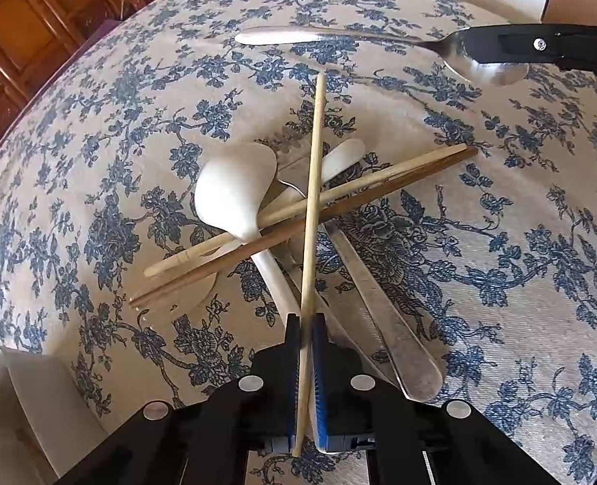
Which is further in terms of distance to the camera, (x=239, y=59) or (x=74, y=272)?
(x=239, y=59)

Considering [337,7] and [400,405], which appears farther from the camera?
[337,7]

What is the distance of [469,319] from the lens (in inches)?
4.98

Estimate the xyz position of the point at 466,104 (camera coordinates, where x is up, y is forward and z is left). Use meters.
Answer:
(0.097, 0.175, -0.116)

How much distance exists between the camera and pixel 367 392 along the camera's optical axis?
7.4 cm

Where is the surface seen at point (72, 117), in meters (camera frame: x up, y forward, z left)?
(0.153, 0.275, 0.276)

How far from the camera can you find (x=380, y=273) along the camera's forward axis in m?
0.14

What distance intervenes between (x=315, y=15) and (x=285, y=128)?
0.558 ft

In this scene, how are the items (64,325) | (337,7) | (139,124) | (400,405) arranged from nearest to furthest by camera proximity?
(400,405)
(64,325)
(139,124)
(337,7)

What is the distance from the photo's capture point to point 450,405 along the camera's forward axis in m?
0.06

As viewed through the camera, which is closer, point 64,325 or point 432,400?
point 432,400

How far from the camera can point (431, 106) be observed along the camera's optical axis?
178 millimetres

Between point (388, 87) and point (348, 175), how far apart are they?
0.08 meters

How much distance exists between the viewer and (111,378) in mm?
146

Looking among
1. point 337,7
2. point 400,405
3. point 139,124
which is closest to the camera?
point 400,405

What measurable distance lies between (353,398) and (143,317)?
0.13 meters

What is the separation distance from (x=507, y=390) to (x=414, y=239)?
9.1 cm

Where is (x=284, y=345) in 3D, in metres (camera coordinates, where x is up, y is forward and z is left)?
(-0.034, 0.097, 0.005)

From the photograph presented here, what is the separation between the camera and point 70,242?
19.4cm

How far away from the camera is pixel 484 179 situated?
0.497 feet

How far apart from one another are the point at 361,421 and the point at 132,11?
1109mm

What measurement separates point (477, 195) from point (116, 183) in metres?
0.25

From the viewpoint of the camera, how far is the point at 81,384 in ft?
0.48
